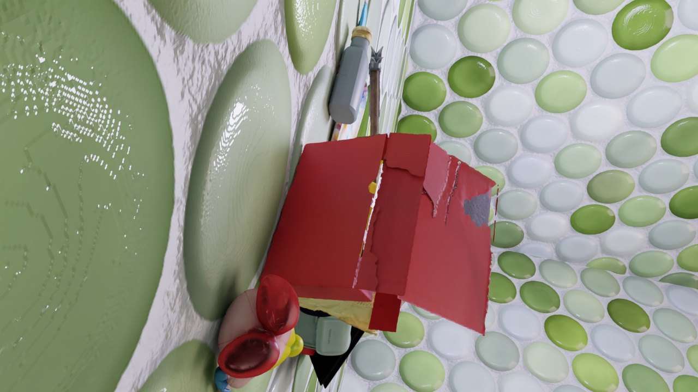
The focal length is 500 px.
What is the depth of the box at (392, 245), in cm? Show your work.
Edge pixels: (262, 269), (491, 269)
Real span ≈ 27.5 cm
Span in pixels = 491 − 262 = 229 px
Distance = focal length × real span / span in pixels = 500 × 27.5 / 229 = 60.0 cm
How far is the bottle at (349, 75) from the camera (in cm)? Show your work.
Edge pixels: (364, 26), (339, 123)
Real span ≈ 16.7 cm
Span in pixels = √((364 − 339)² + (123 − 26)²) = 100 px
Distance = focal length × real span / span in pixels = 500 × 16.7 / 100 = 83.5 cm
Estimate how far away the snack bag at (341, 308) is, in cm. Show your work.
Edge pixels: (373, 182), (373, 334)
Real span ≈ 22.9 cm
Span in pixels = 334 − 182 = 152 px
Distance = focal length × real span / span in pixels = 500 × 22.9 / 152 = 75.3 cm
